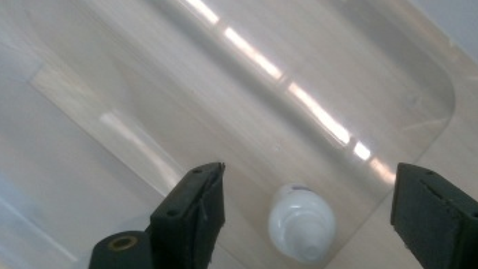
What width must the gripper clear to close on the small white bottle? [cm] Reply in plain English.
Best guess: 4.2 cm.
